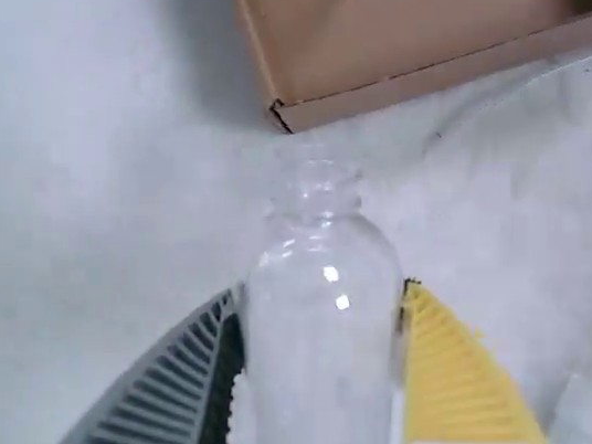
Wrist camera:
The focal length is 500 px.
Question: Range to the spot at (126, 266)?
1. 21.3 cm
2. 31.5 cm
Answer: 1.

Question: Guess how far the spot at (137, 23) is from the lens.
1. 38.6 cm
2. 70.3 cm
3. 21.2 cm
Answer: 3.

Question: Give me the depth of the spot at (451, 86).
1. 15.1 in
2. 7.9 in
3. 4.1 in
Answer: 2.

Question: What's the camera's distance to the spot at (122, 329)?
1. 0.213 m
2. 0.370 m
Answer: 1.

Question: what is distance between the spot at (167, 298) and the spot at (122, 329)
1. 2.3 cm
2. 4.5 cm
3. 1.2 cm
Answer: 1.

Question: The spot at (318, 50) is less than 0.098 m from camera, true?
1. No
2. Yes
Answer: 1.

